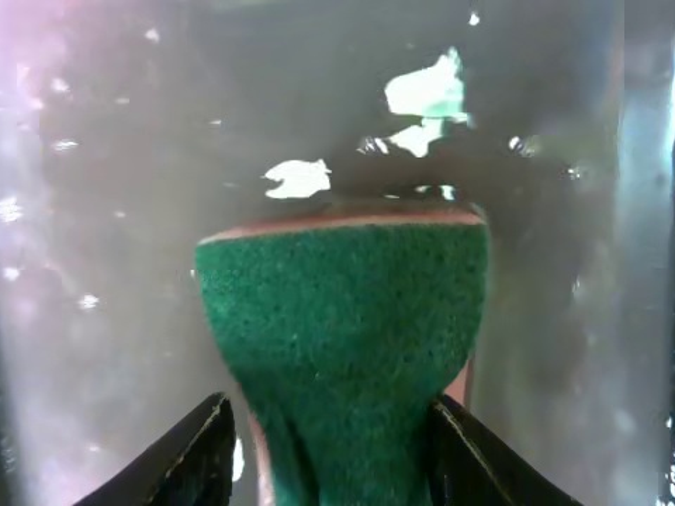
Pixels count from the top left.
the depth at point (17, 377)?
Answer: 12.0 cm
the depth at point (284, 300)?
Answer: 7.9 cm
the depth at point (570, 463)?
Answer: 11.3 cm
the depth at point (239, 134)?
Answer: 10.7 cm
the depth at point (414, 416)?
Answer: 8.2 cm
the depth at point (85, 395)?
Answer: 12.0 cm
For this image, determine the depth of point (280, 387).
Answer: 8.2 cm
